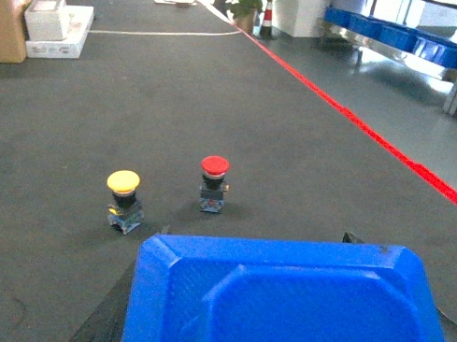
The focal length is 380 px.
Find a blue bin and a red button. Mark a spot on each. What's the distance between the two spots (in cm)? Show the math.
Blue bin: at (236, 309), depth ≈ 6.0 cm
Red button: at (216, 165), depth ≈ 51.3 cm
Offset across the image ≈ 2.4 cm
Depth offset = 51.3 - 6.0 = 45.3 cm
Straight-line distance = √(offset across the image² + depth offset²) = √(2.4² + 45.3²) = 45.4 cm
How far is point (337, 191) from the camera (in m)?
0.63
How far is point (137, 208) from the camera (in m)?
0.49
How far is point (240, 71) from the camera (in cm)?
111.5
